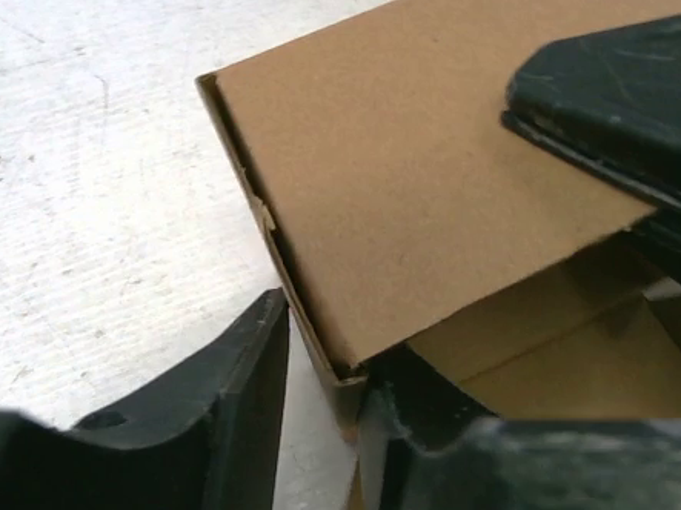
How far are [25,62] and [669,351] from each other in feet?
0.833

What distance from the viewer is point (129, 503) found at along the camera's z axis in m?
0.048

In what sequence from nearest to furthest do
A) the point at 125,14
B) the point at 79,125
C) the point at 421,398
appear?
1. the point at 421,398
2. the point at 79,125
3. the point at 125,14

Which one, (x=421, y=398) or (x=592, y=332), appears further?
(x=592, y=332)

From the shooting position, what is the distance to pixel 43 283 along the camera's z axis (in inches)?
7.72

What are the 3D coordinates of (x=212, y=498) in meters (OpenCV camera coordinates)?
(-0.013, 0.026, 0.064)

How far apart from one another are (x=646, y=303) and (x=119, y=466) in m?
0.178

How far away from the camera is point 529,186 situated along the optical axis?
92 mm

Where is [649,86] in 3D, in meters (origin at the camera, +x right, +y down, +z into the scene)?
(0.043, -0.024, 0.083)

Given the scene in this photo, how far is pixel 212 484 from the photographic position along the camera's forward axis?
0.064m

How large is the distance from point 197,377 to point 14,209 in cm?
15.0

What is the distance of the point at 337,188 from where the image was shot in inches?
3.82

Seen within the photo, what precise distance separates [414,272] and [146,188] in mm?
152

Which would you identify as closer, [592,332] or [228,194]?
[592,332]

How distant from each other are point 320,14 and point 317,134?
0.180m

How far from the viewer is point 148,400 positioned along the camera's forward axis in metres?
0.083

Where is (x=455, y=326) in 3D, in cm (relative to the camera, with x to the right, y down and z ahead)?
(3.6, 2.2, 18.8)

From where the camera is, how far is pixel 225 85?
11.1cm

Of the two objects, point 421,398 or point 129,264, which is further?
point 129,264

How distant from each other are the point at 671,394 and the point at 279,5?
0.213 metres

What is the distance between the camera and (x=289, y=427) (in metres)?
0.182

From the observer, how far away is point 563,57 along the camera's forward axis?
9.1 centimetres

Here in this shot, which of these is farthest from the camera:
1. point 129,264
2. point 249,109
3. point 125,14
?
point 125,14
